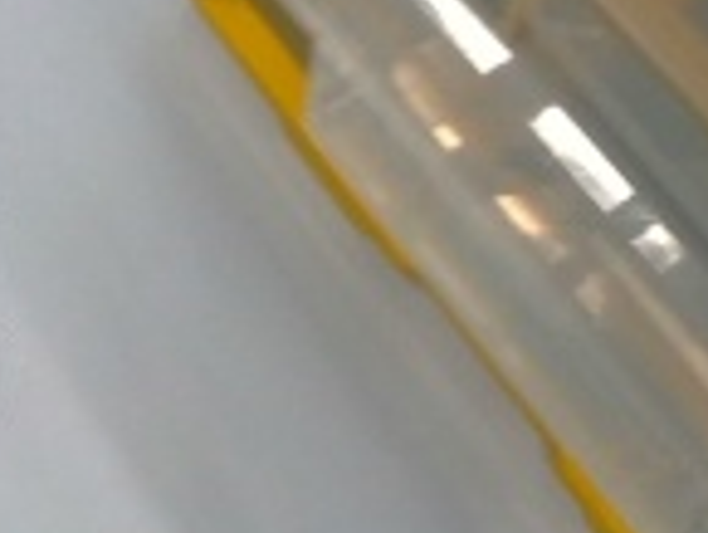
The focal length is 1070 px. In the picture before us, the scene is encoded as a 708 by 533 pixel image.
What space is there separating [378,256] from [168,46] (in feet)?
0.410

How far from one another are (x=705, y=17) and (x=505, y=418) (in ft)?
0.780

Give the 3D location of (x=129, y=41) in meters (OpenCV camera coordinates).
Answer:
(-0.095, -0.095, 0.437)

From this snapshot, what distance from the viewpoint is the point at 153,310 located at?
407 millimetres

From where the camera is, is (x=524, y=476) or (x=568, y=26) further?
(x=524, y=476)

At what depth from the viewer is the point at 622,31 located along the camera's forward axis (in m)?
0.225

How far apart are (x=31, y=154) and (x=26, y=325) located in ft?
0.231

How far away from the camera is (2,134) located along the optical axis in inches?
16.44

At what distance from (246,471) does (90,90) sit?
0.166 m

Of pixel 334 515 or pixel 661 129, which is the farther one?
pixel 334 515

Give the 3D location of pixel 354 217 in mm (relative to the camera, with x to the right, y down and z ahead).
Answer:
(-1, -20, 424)

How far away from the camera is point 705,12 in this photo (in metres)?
0.200

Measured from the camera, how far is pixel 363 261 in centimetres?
42.5

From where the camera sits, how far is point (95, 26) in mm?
437

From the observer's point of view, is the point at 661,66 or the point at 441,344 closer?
the point at 661,66

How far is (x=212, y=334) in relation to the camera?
16.06 inches

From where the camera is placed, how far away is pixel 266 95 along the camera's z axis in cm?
42.8

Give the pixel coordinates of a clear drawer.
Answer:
(705, 26)
